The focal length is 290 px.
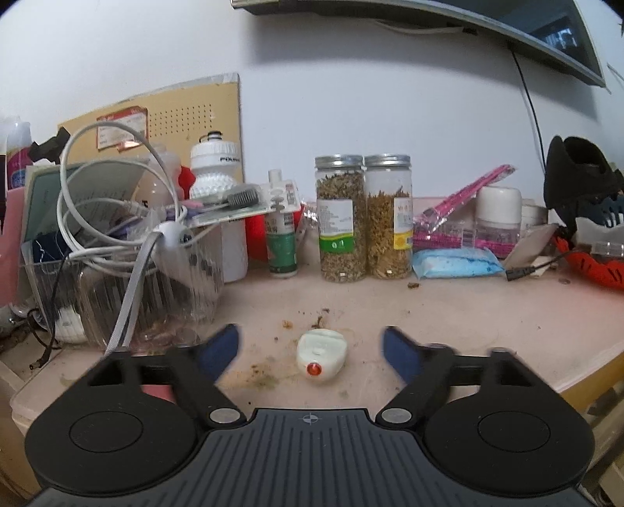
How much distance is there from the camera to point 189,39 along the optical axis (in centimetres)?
36.4

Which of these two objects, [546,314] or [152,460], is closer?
[152,460]

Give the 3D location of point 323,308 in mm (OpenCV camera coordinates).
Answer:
(12, 39, 257)

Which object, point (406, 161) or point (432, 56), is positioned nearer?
point (406, 161)

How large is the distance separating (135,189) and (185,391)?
0.323 meters

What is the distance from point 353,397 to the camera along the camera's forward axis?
145 millimetres

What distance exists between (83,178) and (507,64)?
2.337ft

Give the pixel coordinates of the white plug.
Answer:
(322, 353)

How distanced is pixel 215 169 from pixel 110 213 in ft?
0.424

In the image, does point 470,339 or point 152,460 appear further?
point 470,339

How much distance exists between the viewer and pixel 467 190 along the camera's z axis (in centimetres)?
37.5

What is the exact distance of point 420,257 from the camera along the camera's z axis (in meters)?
0.335

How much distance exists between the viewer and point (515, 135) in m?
0.427

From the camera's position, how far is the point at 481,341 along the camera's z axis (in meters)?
0.179

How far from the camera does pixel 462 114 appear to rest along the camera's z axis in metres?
0.419

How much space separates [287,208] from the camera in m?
0.268

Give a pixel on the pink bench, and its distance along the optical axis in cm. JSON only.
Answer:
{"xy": [488, 312], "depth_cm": 21.7}

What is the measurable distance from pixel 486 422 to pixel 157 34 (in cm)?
62.6

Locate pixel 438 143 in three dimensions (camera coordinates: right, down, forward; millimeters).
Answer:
(217, -202, 433)
